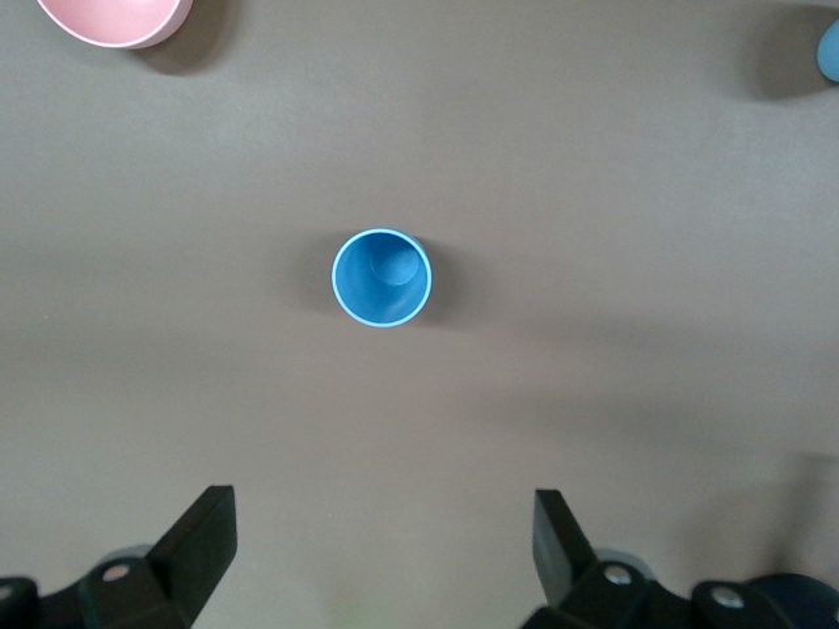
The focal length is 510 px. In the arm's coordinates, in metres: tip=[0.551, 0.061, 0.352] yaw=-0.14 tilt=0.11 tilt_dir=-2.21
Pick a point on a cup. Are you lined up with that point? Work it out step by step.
Cup: at (383, 267)
Spot straight below the gripper: (427, 300)
Offset right in the image ≈ -0.043 m
Offset up in the image ≈ 0.034 m
Image right, in the arm's axes = (cos(yaw), sin(yaw)) = (cos(-0.14), sin(-0.14)) = (0.990, -0.140)
Image up, in the arm's axes = (-sin(yaw), cos(yaw)) = (0.140, 0.990)
Move = offset right * image right + offset up * image up = -0.043 * (0.990, -0.140) + 0.034 * (0.140, 0.990) = (-0.038, 0.040) m
Target = tip + move = (0.551, 0.061) + (-0.038, 0.040) = (0.513, 0.101) m
Distance to move = sqrt((-0.038)^2 + 0.040^2) = 0.055 m
Lined up (within 0.02 m)? 0.055 >= 0.02, so no
